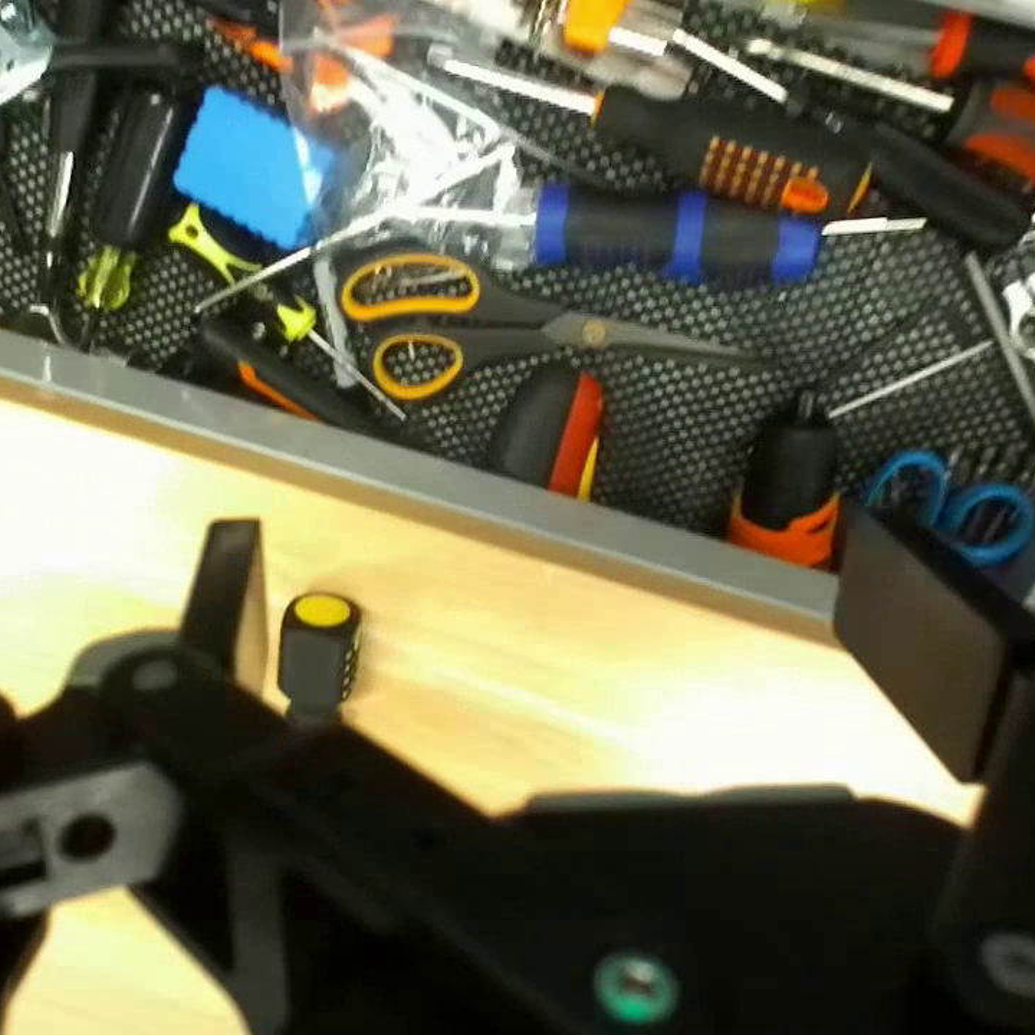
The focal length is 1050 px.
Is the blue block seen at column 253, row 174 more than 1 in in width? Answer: Yes
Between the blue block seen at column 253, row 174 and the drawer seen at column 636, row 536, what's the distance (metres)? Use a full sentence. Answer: The distance of the blue block seen at column 253, row 174 from the drawer seen at column 636, row 536 is about 0.221 m.
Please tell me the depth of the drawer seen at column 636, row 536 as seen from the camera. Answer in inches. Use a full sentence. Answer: The camera is separated from the drawer seen at column 636, row 536 by 17.1 in.
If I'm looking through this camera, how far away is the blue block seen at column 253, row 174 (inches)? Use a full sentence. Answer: The distance between the lens and the blue block seen at column 253, row 174 is 17.4 in.
